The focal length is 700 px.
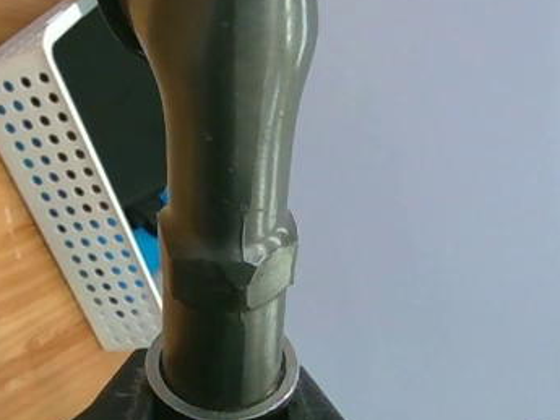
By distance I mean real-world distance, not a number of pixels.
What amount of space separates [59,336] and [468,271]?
1.513ft

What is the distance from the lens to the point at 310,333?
2.827ft

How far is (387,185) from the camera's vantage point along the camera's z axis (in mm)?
814

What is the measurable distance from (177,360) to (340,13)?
0.74m

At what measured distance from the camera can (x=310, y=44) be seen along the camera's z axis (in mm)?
87

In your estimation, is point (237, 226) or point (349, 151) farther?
point (349, 151)

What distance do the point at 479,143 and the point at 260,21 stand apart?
0.74 m

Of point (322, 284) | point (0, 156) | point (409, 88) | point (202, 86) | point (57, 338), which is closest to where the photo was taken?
point (202, 86)

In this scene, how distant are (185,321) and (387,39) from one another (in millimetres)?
736

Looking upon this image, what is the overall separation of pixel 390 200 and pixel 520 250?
15.0 cm

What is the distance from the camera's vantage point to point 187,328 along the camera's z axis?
0.10m

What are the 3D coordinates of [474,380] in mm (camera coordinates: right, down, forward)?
(224, 198, 815)

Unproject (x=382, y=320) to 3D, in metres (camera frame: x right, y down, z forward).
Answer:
(0.120, 0.132, 0.835)

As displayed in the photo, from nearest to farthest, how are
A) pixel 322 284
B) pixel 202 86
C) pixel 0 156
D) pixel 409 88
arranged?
1. pixel 202 86
2. pixel 0 156
3. pixel 409 88
4. pixel 322 284

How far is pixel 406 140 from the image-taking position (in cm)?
80.4

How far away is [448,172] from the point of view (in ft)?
2.61

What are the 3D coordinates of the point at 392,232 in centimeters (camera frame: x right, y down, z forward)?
(12.7, 2.8, 82.0)

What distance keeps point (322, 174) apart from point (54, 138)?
0.39 metres

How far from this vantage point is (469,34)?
77.3 cm

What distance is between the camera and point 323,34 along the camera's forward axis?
2.671 ft

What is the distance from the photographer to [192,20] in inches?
3.16

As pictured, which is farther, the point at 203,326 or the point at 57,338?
the point at 57,338
